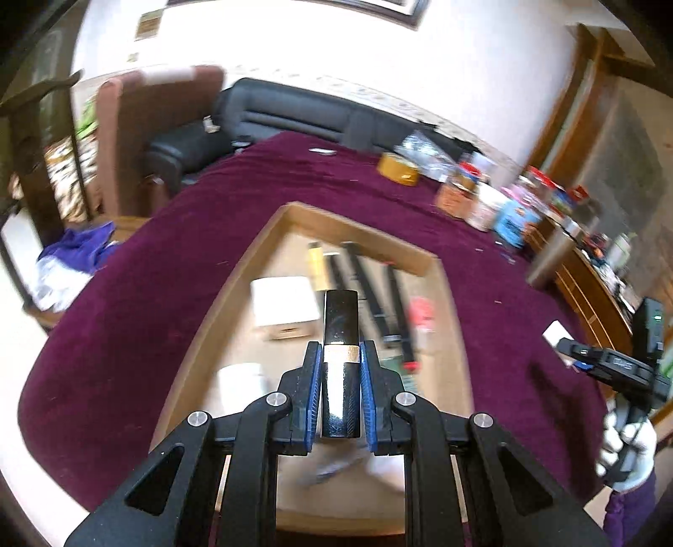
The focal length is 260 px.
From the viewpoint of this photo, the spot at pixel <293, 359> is 0.196 m away.
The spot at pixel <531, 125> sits 1.254 m from the camera.
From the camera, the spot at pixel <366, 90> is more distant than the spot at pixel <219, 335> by 1.140 m.
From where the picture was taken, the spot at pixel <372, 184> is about 0.524 m away.
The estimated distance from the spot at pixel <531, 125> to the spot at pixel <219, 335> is 2.267 m.
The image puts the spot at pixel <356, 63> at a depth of 1.188 m.
